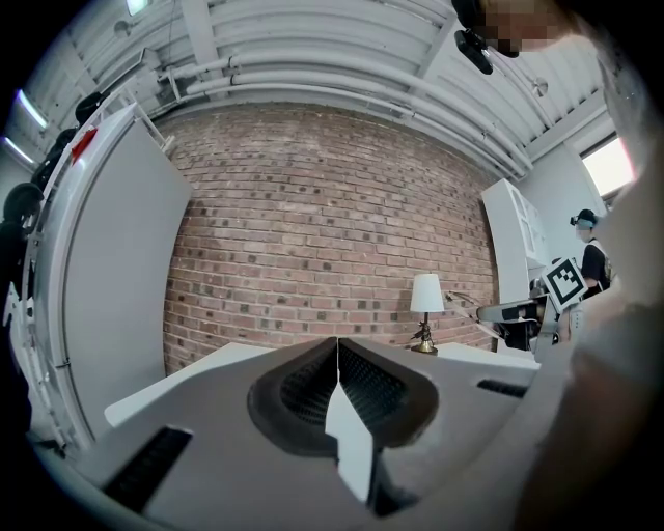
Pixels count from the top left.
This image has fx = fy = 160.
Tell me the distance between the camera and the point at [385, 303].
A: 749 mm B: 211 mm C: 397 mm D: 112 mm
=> A
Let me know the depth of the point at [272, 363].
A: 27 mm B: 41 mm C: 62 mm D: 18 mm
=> C
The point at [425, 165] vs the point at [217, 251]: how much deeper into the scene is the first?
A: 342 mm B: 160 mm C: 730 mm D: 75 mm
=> A
